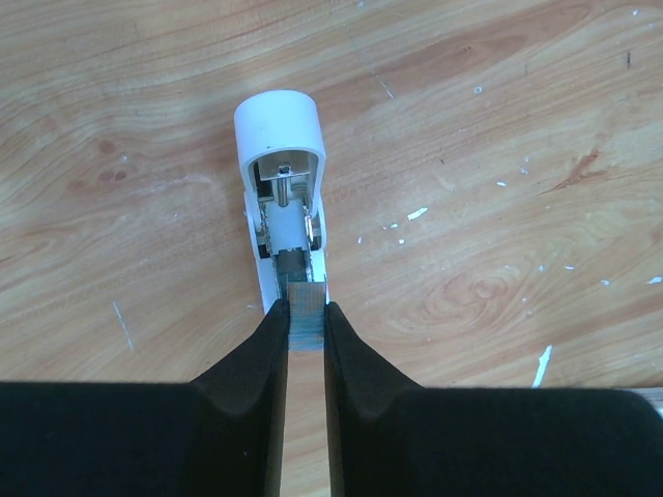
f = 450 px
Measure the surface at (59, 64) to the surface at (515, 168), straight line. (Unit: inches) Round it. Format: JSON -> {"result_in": 7}
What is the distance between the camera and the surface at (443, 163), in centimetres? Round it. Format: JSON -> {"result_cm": 19}
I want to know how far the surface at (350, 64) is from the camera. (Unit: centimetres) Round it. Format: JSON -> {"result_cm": 17}
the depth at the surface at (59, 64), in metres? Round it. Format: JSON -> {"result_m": 0.15}
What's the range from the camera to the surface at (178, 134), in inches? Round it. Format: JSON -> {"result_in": 7}
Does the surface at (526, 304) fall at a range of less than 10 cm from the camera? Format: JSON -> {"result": false}
